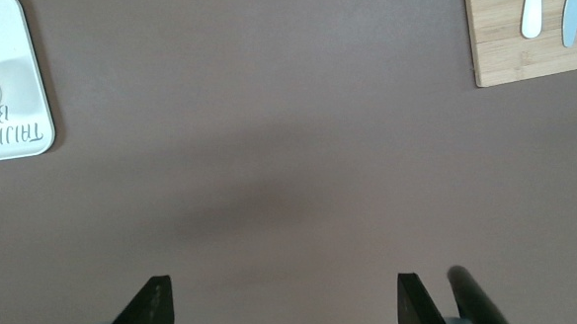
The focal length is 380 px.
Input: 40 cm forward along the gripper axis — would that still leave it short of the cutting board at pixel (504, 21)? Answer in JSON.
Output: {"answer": false}
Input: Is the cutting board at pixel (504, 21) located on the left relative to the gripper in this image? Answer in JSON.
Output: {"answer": false}
